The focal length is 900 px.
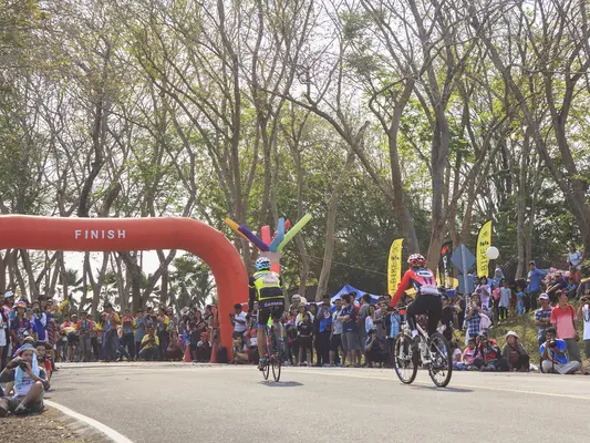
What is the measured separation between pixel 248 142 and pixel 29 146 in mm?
8975

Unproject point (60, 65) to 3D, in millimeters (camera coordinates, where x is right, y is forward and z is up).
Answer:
(-4973, 19092, 3296)

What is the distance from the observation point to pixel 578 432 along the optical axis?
7203mm

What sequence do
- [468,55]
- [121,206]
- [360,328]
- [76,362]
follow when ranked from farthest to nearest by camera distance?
[121,206], [76,362], [468,55], [360,328]

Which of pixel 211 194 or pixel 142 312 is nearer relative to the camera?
pixel 142 312

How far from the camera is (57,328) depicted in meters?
25.4

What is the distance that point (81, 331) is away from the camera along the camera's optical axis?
3134 centimetres

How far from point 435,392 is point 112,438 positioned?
4147mm

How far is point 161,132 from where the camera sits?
114ft

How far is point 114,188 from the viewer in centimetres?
3832

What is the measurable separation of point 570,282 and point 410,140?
11.1 m

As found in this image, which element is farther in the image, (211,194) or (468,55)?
(211,194)

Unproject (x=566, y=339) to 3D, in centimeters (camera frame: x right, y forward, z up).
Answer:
(513, 1711, -223)

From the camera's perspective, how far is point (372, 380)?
1370cm

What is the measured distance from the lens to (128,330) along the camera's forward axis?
102 feet

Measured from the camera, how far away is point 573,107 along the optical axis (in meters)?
35.6

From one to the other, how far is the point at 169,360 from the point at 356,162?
17.1m

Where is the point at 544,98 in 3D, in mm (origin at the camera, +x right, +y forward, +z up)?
(7886, 28632, 3908)

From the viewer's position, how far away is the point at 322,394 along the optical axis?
1127cm

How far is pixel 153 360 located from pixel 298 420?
22.1 m

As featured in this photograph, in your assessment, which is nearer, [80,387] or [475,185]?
[80,387]

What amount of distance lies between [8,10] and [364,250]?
36.7 m

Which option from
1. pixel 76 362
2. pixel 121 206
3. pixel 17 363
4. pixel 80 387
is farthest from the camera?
pixel 121 206
